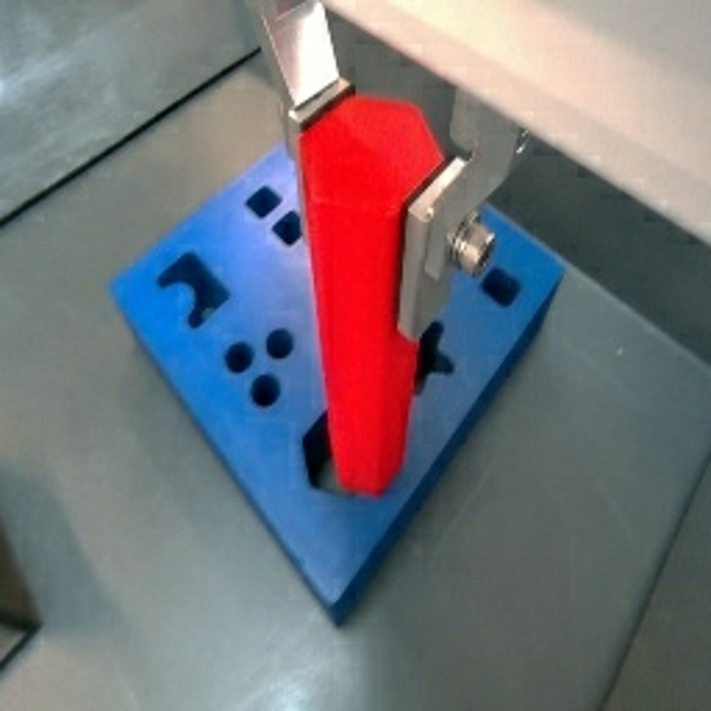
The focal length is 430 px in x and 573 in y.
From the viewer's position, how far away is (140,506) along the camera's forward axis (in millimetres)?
286

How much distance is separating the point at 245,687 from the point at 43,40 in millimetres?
468

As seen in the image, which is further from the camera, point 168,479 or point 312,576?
point 168,479

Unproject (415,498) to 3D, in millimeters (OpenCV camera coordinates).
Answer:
(38, 61, 246)

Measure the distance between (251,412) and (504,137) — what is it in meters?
0.19

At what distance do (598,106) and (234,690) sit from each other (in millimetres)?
262

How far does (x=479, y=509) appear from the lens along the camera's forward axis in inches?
10.92

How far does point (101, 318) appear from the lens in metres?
0.35

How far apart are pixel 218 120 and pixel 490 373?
36.3 centimetres

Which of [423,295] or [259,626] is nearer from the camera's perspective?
[423,295]

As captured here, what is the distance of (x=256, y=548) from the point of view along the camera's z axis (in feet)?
0.89

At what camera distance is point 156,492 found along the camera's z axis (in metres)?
0.29

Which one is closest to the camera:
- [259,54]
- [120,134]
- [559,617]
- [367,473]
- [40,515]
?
[367,473]

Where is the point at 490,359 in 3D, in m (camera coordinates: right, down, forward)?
(0.088, 0.002, 0.268)

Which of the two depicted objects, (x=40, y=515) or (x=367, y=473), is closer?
(x=367, y=473)

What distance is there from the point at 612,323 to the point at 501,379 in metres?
0.12

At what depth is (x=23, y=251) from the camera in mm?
392

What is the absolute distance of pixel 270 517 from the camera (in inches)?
9.05

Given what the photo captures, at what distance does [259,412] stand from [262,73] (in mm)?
370

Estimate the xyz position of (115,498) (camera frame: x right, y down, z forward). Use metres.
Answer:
(-0.156, 0.072, 0.289)

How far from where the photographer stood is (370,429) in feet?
0.58

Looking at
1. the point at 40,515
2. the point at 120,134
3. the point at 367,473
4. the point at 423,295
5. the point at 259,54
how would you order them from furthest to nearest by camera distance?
the point at 259,54
the point at 120,134
the point at 40,515
the point at 367,473
the point at 423,295

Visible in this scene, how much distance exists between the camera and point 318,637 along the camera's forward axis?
24.9cm
